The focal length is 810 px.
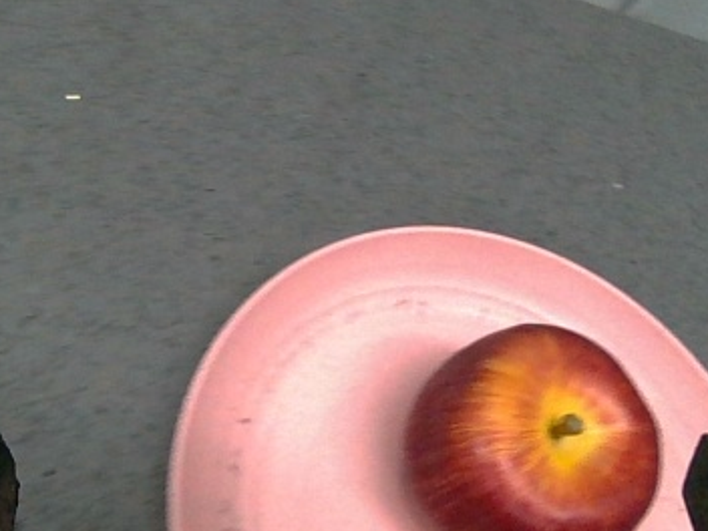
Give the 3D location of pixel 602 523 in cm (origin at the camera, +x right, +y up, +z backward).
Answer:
(7.2, -7.6, -23.8)

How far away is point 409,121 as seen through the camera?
1.353 feet

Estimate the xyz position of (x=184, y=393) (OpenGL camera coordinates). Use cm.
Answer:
(-6.4, -4.8, -29.6)

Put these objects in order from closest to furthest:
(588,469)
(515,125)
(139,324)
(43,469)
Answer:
(588,469) → (43,469) → (139,324) → (515,125)

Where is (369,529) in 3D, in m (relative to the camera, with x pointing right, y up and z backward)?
(0.005, -0.094, -0.281)

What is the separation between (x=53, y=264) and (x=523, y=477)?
19.5 cm

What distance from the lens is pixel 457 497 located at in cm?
24.2

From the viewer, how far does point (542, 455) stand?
0.785 ft

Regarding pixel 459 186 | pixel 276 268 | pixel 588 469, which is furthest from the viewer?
pixel 459 186

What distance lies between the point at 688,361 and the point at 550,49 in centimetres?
21.7

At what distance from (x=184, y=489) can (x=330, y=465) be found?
61mm

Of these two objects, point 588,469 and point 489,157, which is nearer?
point 588,469

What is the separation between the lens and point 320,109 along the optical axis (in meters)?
0.400

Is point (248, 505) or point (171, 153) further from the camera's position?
point (171, 153)

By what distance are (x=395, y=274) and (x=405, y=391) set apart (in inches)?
1.85

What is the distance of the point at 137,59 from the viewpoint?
0.386m

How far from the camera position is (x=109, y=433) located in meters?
0.279

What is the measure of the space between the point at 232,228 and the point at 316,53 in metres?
0.125

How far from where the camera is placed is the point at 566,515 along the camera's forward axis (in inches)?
9.28

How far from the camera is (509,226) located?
1.285ft

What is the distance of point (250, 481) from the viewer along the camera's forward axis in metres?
0.275

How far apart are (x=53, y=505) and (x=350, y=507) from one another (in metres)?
0.104
